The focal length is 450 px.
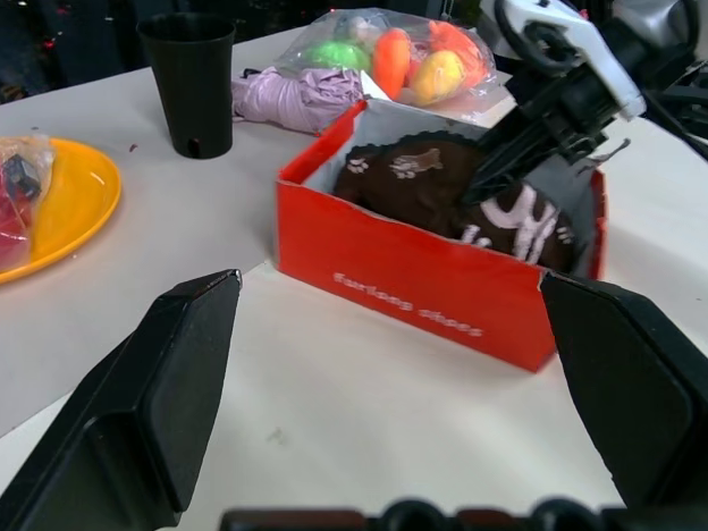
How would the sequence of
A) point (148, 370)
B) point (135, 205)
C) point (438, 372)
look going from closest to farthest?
point (148, 370), point (438, 372), point (135, 205)

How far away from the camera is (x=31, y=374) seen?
9.75 inches

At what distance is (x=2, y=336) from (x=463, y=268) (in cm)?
27.0

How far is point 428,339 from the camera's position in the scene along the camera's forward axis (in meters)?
0.285

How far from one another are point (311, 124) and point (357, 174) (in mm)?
156

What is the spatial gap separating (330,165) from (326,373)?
14.9 centimetres

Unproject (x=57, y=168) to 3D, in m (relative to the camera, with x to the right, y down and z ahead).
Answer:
(-0.235, -0.077, 0.353)

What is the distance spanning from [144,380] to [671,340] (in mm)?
77

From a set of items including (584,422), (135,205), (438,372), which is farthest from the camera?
(135,205)

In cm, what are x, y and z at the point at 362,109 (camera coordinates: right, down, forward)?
(0.7, -12.5, 35.8)

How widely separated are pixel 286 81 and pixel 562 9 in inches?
11.24

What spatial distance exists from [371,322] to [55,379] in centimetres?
18.4

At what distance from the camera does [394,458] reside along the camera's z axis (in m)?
0.227

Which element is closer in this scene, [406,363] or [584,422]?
[584,422]

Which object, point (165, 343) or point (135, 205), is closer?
point (165, 343)

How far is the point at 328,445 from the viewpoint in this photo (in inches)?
9.00

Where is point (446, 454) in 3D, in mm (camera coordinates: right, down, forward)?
(48, 98, 232)

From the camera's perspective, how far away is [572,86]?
0.233 m

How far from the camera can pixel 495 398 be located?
26.0cm

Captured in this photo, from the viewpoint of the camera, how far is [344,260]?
0.272 m

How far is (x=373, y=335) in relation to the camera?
284 mm

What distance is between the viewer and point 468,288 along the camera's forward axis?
246mm

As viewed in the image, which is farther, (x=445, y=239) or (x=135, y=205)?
(x=135, y=205)
